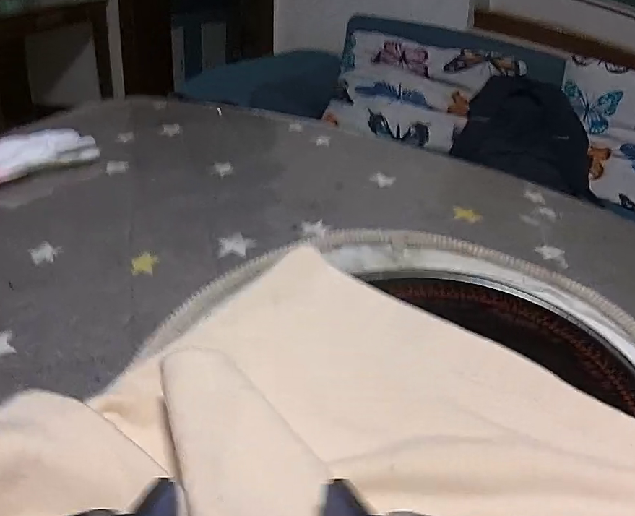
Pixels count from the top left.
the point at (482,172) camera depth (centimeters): 52.0
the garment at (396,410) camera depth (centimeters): 22.9
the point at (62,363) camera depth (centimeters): 24.1
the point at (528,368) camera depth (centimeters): 26.0
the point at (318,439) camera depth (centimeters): 21.0
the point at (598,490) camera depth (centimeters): 19.4
